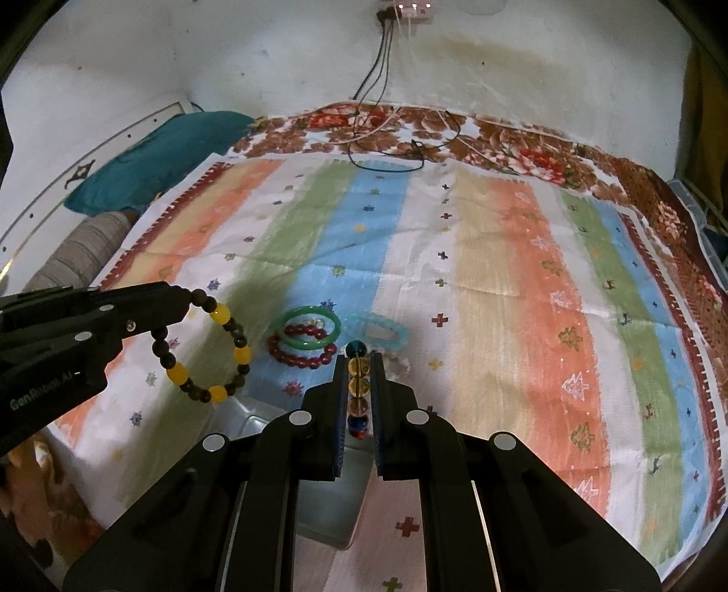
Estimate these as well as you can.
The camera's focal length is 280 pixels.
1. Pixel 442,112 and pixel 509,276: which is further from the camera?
pixel 442,112
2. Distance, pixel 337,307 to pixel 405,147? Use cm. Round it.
55
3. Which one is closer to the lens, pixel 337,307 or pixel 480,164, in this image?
pixel 337,307
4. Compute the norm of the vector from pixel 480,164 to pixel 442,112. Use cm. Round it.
26
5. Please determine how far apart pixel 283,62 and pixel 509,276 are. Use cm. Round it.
100
